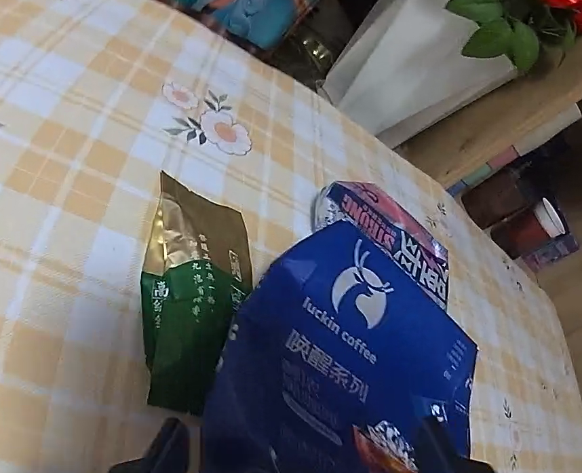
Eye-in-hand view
Which is further off, the blue coffee box at (342, 377) or point (140, 53)?
point (140, 53)

Distance from point (358, 66) to point (388, 311)?
32.0 centimetres

Depth reading at point (256, 4)?
33.7 centimetres

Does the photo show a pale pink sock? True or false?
false

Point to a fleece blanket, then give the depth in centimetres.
I can't find the fleece blanket in this picture.

